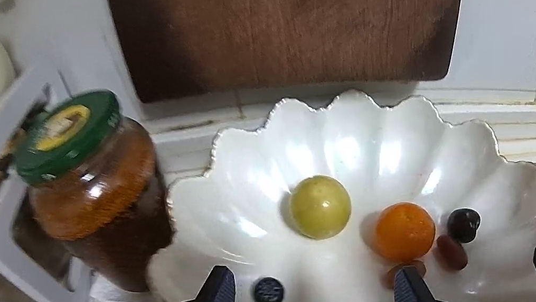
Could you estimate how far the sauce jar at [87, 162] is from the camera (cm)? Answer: Estimated at 14.9 cm.
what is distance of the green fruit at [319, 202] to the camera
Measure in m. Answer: It's 0.233 m away.
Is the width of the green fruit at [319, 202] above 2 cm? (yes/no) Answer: yes
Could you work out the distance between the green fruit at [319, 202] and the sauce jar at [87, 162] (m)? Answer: It comes to 0.157 m.
